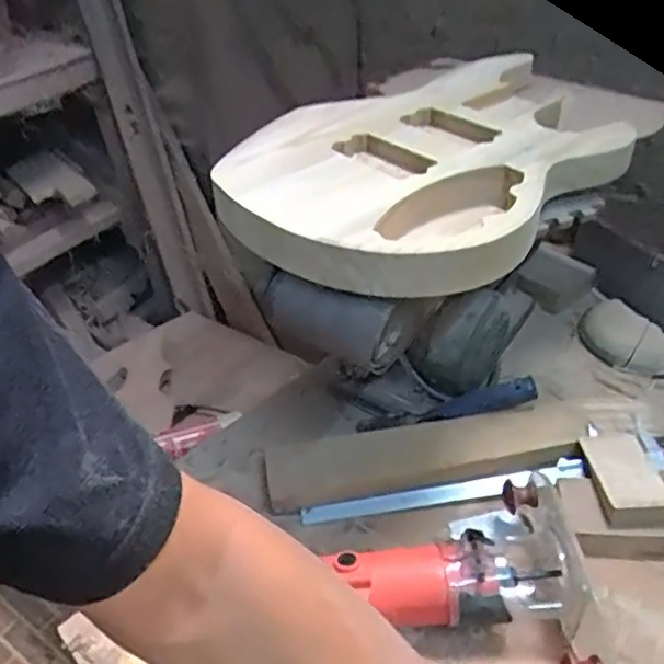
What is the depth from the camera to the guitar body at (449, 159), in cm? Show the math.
Edge pixels: (232, 237), (633, 130)
Real size parallel to the image plane ≈ 40.6 cm
Size in pixels = √((633 − 232)² + (237 − 130)²) = 415 px
Focal length ≈ 660 px
Depth = focal length × real size ÷ size in pixels = 660 × 40.6 ÷ 415 = 64.6 cm
